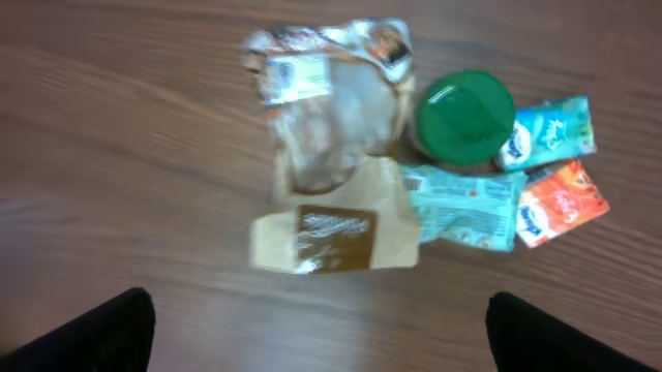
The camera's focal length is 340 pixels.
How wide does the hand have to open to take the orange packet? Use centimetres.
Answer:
6.7 cm
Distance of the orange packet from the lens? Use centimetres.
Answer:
28.4 cm
